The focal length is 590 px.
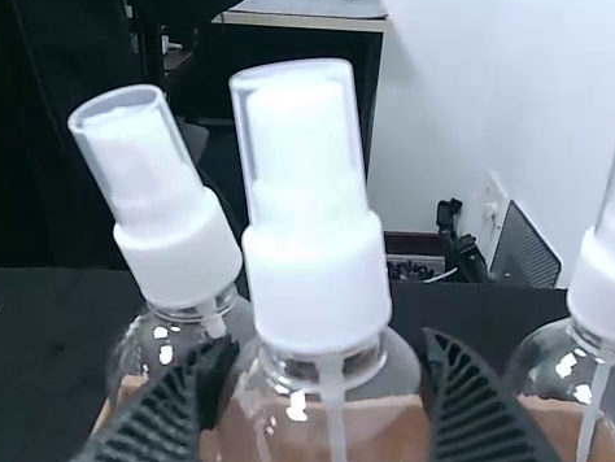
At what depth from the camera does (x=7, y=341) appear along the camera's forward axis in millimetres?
256

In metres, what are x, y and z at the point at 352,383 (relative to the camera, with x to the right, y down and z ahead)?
(0.008, 0.028, 0.107)

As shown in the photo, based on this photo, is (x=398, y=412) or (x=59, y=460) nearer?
(x=398, y=412)

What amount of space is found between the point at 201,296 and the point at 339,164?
0.059 m

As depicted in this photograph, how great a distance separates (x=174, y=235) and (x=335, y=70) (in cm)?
5.6

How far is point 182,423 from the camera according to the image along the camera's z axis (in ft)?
0.325

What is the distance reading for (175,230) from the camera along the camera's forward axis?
130 mm

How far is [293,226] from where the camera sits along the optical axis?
0.098 m

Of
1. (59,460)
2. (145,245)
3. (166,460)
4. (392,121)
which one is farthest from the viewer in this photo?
(392,121)

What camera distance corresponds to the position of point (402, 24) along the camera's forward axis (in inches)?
48.09

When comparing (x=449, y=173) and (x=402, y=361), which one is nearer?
(x=402, y=361)

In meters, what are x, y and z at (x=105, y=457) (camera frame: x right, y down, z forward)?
(-0.031, 0.035, 0.091)

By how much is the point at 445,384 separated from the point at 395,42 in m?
1.221

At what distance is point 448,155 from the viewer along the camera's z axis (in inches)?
52.30

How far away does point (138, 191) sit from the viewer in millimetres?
124

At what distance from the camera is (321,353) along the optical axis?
104 millimetres

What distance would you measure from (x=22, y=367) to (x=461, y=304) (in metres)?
0.211

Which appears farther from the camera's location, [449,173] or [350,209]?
[449,173]

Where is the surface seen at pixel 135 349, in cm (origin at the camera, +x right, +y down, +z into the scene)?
(-4.2, 2.9, 14.4)

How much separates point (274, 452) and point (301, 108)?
0.210 feet

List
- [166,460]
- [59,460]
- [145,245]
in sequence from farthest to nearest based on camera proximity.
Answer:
[59,460], [145,245], [166,460]

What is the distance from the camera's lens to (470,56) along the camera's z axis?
1.218 m

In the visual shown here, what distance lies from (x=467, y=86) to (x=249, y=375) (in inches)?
48.62
